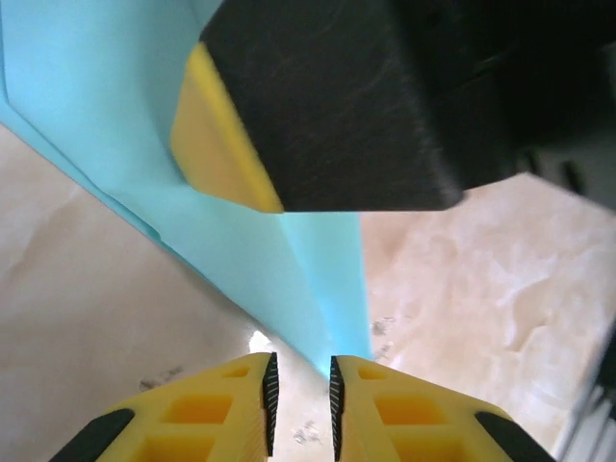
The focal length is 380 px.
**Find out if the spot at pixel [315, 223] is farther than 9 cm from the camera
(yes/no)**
yes

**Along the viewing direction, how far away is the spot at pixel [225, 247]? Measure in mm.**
about 114 mm

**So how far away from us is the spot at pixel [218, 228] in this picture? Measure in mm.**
about 113 mm

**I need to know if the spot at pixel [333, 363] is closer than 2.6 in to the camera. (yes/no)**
no

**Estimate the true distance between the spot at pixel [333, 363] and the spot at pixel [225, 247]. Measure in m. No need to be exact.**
about 0.05 m

